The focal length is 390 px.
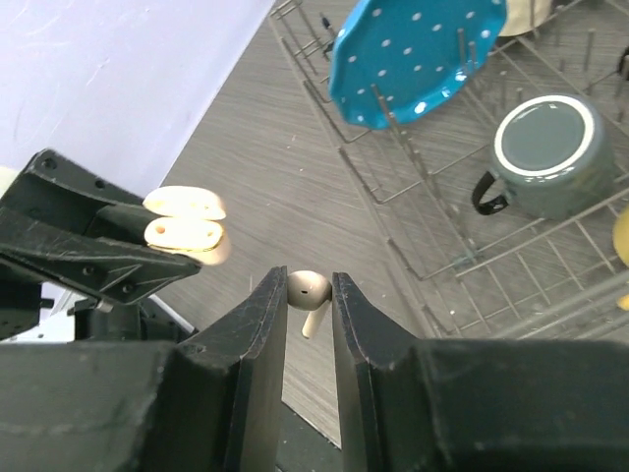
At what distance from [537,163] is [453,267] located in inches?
6.26

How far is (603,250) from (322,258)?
307 mm

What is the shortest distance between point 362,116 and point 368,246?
0.522 ft

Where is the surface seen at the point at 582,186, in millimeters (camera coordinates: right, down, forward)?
(218, -40, 311)

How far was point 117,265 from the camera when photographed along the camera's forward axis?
25.5cm

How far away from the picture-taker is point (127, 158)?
0.75m

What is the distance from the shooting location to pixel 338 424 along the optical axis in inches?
16.89

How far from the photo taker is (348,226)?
0.52 m

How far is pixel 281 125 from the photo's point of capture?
64.3 cm

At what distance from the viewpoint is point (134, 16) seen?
26.13 inches

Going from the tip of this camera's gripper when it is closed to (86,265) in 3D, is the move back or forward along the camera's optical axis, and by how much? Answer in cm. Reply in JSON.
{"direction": "forward", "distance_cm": 10.9}

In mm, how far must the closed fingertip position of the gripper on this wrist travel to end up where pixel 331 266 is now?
357

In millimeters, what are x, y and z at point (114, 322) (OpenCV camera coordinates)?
(-244, 105, 462)

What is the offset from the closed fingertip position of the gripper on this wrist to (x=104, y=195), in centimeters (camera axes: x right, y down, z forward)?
(-14.0, -4.5, 10.8)

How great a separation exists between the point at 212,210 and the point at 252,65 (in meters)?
0.60

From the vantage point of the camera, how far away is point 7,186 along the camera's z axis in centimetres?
24.4

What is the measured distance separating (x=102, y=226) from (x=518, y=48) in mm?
498

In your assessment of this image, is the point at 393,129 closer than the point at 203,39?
Yes

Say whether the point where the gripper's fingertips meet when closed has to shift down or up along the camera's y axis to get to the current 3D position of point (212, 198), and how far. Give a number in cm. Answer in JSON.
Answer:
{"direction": "up", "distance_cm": 4.1}

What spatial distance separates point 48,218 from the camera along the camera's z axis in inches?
9.93

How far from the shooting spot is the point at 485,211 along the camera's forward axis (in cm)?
38.4

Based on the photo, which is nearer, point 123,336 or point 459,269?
point 459,269

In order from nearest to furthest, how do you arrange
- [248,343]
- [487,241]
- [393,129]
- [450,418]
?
[450,418], [248,343], [487,241], [393,129]

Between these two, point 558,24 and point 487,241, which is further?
point 558,24

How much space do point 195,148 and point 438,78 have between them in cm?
46.7

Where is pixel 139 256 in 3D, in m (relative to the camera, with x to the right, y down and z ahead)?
(-0.111, 0.013, 0.240)

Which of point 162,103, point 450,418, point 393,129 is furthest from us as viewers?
point 162,103
